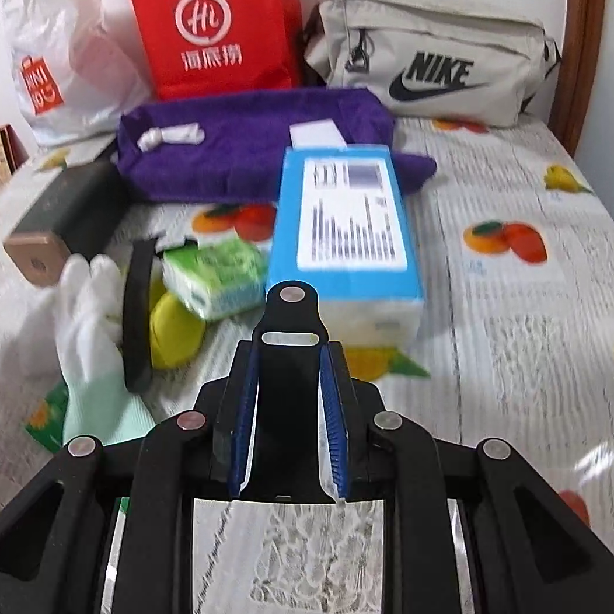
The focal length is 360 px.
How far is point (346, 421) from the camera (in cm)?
7.5
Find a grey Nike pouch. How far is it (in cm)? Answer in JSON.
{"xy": [442, 59], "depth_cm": 38.4}
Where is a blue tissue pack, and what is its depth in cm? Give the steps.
Location: (341, 239)
Edges: (272, 246), (414, 246)
Span in the image = 414 - 272 = 142 px
Actual span ≈ 8.6 cm
Depth = focal length · actual span / span in the image = 360 · 8.6 / 142 = 21.8 cm
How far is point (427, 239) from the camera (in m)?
0.29
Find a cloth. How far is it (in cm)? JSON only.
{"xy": [241, 141], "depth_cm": 42.8}
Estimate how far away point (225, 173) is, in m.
0.32
